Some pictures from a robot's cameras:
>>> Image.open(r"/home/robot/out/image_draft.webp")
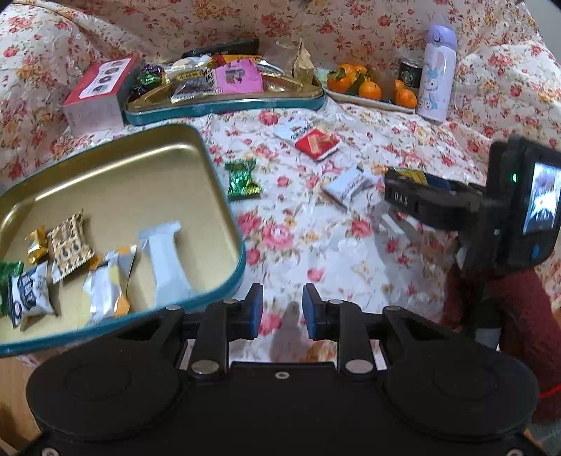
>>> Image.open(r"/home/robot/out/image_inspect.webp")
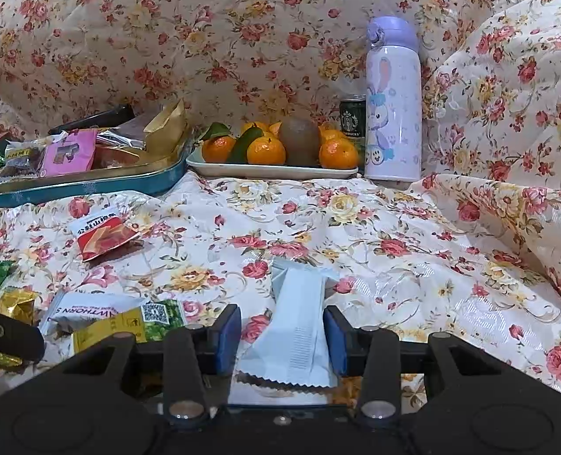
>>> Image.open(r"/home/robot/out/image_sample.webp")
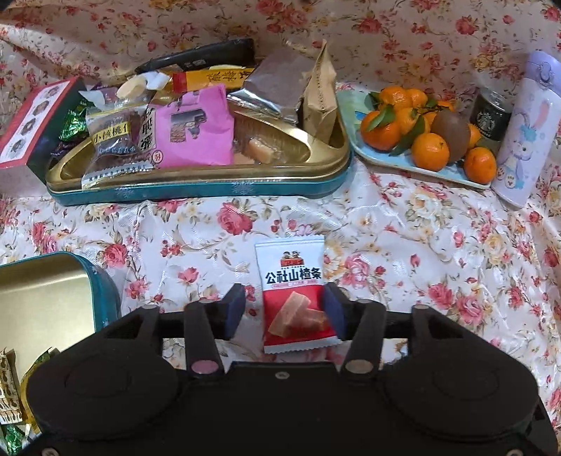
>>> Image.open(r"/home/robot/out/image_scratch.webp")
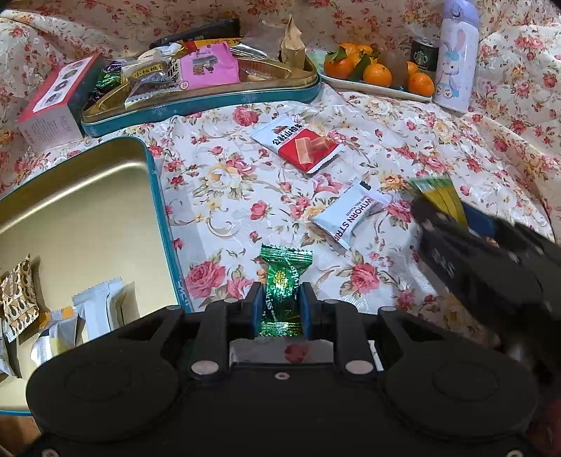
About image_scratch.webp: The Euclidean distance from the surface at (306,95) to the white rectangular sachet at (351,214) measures 0.169 meters.
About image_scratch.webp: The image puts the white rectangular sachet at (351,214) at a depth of 0.185 meters.
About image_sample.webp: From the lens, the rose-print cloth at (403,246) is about 0.195 meters away.
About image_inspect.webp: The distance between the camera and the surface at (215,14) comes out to 0.342 meters.
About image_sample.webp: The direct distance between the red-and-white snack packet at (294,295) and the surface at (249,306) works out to 0.032 meters.
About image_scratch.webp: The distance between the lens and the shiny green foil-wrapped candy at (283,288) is 0.150 meters.
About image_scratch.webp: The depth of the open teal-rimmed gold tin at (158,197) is 0.166 meters.
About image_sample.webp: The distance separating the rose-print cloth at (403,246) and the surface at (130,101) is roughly 0.273 meters.
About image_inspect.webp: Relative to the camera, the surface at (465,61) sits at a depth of 0.299 meters.
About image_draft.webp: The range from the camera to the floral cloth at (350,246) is 0.234 meters.
